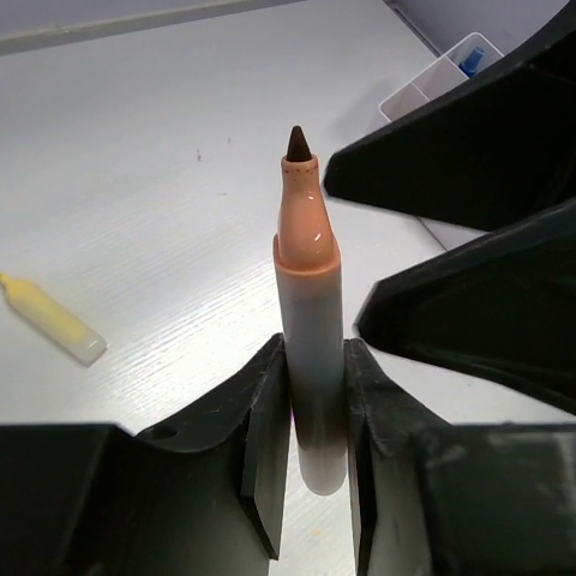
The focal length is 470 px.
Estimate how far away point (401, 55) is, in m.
0.712
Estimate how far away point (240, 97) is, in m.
0.559
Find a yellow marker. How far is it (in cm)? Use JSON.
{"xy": [41, 311], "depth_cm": 36.5}
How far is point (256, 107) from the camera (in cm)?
56.0
